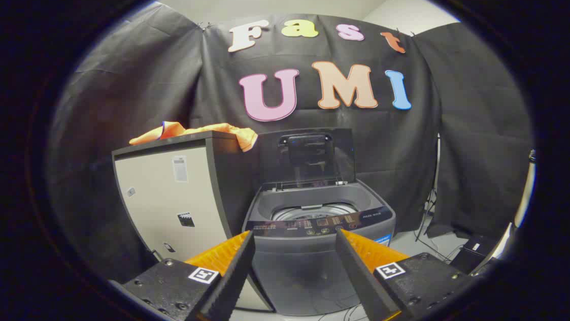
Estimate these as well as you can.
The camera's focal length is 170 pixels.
Q: Would you say the floor at pixel (405, 244) lies more than 600 mm from where the camera is? Write 1 for yes and 0 for no.
A: 1
Q: Looking at this photo, is the taller cabinet at pixel (170, 204) or the point at (413, 197) farther from where the picture was taken?
A: I think the point at (413, 197).
Q: Now find how far the taller cabinet at pixel (170, 204) is from the floor at pixel (405, 244).
A: It comes to 1484 mm.
